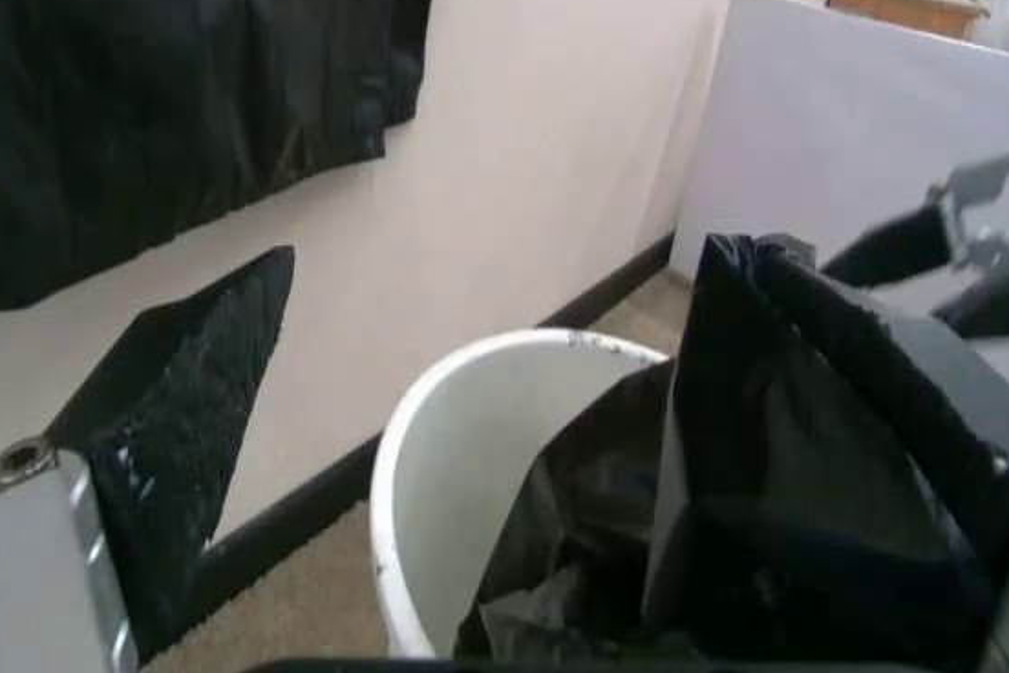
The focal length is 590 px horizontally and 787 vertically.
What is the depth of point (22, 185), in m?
0.243
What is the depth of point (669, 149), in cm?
108.7
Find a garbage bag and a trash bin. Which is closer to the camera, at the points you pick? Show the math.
Garbage bag: pixel (156, 421), depth ≈ 8.0 cm
Trash bin: pixel (465, 437), depth ≈ 38.1 cm
Compare the depths: 8.0 < 38.1
Closer: garbage bag
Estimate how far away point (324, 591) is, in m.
0.560
